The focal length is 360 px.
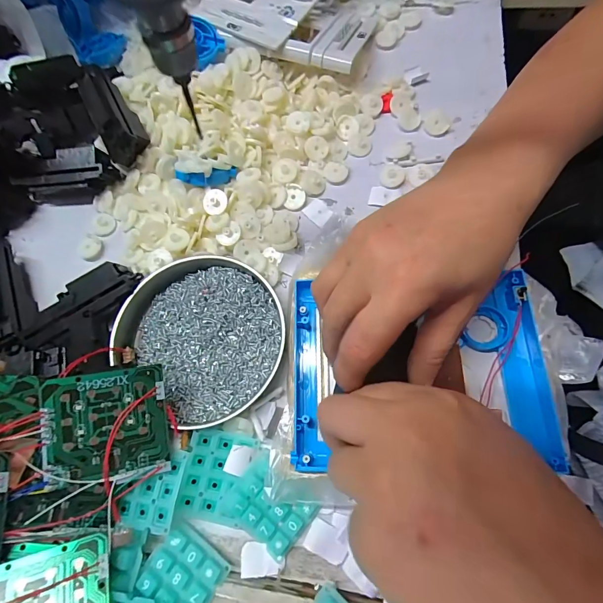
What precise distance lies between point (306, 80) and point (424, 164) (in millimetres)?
148

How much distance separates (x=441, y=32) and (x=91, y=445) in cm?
52.0

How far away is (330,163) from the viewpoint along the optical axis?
34.4 cm

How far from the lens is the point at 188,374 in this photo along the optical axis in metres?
0.288

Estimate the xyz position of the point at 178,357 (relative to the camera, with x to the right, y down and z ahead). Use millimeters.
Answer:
(-101, 46, 293)

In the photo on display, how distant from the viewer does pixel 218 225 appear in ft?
1.041

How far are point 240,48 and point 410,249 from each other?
0.311 m

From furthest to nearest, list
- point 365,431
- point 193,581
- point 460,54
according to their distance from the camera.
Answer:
point 460,54 → point 193,581 → point 365,431

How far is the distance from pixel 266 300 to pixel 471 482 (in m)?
0.206

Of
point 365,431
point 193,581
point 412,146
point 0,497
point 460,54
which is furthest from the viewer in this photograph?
point 460,54

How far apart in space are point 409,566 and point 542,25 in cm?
61.5

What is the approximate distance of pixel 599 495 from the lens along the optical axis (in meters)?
0.288

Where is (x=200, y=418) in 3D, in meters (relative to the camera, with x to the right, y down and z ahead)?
(-0.077, 0.089, 0.271)

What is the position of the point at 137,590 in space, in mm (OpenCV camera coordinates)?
(-105, 185, 227)

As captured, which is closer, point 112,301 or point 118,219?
point 112,301

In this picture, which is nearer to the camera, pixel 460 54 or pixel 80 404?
pixel 80 404

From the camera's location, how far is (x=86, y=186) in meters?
0.339

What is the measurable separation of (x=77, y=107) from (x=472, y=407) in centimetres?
43.2

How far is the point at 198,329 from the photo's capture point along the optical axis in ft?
0.978

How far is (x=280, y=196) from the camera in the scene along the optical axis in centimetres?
33.6

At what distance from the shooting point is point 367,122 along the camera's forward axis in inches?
14.15

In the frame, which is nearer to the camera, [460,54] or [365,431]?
[365,431]

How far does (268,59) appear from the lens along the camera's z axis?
1.167 ft
